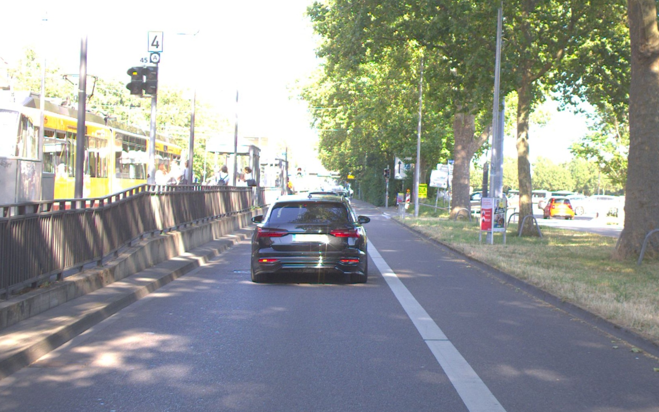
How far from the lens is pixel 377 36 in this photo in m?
45.4

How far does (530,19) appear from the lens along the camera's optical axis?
40736 millimetres

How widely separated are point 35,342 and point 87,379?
150 centimetres

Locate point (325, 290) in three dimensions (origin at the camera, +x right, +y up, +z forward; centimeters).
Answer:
(-6, -122, 2021)

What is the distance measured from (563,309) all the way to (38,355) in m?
7.84

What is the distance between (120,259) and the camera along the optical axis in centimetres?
2005

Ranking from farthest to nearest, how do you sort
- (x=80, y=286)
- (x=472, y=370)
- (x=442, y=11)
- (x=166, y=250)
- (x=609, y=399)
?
1. (x=442, y=11)
2. (x=166, y=250)
3. (x=80, y=286)
4. (x=472, y=370)
5. (x=609, y=399)

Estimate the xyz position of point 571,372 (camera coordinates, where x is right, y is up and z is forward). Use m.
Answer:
(1.98, -1.35, 11.32)

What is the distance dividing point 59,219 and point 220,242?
17.4m

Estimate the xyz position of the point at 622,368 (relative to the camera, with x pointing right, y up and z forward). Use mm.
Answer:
(2463, -1358, 11606)

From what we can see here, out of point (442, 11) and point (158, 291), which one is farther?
point (442, 11)

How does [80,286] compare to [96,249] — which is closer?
[80,286]

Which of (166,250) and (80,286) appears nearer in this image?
(80,286)

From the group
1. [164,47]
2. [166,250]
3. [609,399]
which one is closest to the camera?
[609,399]

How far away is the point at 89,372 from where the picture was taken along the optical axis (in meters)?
11.2

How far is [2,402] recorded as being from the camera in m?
9.50

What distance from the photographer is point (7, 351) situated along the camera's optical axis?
11.3 meters

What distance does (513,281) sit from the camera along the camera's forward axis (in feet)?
74.7

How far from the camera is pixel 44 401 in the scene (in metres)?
9.62

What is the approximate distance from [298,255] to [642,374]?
10.1 metres

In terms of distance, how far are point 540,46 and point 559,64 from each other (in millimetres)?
3125

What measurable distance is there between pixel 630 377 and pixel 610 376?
16 cm

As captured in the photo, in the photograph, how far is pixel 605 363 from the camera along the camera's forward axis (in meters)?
12.0
